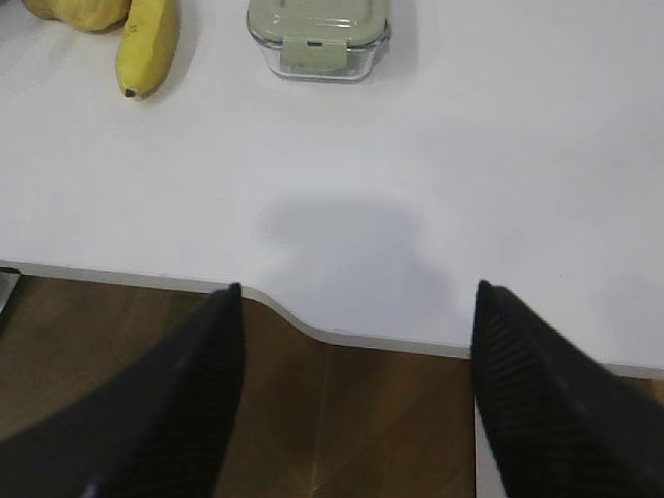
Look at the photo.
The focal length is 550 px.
what's the in-plane offset to the lunch box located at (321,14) from the tool tip's line
[millimetres] -> left 19, up 36
The lunch box: how far in front of the fingers, along the direction the hand points in millimetres? Just the number. -> 308
